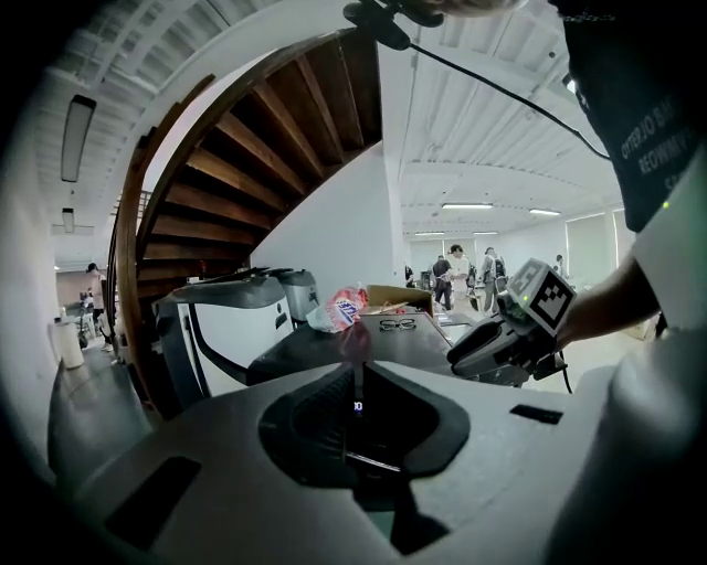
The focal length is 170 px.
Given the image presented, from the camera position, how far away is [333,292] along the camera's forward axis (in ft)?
6.055

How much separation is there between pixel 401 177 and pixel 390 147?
2.501 ft

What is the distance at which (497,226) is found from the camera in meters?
4.077

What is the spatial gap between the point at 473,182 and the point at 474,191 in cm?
45.2

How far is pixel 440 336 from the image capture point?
1.763 ft

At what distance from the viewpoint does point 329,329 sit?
64.3 cm

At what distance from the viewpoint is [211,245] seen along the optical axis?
1.402m

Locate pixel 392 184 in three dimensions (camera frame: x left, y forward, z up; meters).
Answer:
(-0.484, 1.922, 1.240)

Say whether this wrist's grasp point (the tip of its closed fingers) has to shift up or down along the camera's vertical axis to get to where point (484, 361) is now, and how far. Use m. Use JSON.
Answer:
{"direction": "down", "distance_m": 0.054}

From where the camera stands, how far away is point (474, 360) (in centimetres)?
18.9

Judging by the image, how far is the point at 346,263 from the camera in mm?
1791

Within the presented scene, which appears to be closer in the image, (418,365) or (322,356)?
(418,365)

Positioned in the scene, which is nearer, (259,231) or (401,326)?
(401,326)

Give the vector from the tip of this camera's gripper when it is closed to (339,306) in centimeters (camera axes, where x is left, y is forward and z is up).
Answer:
(6.9, 56.7, -4.6)

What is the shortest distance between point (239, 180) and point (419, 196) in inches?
135.72

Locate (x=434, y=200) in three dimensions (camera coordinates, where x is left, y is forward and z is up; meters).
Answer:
(-1.854, 3.429, 1.900)

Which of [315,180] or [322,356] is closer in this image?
[322,356]

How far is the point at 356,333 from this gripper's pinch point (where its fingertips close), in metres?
0.535

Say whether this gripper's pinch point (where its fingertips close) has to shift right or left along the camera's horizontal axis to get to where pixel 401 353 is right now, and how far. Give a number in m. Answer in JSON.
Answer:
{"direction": "right", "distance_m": 0.128}

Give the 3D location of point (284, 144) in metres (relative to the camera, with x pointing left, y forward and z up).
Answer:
(0.537, 1.007, 1.061)

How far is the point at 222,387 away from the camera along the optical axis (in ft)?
1.771

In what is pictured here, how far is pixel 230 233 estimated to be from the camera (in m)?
1.421

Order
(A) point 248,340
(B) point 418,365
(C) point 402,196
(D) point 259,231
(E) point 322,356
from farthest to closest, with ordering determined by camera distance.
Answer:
(C) point 402,196 → (D) point 259,231 → (A) point 248,340 → (E) point 322,356 → (B) point 418,365

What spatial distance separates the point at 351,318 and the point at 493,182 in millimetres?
3644

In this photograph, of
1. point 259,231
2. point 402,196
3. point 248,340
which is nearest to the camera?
point 248,340

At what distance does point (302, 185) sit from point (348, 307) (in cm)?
154.5

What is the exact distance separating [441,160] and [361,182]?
4.729 feet
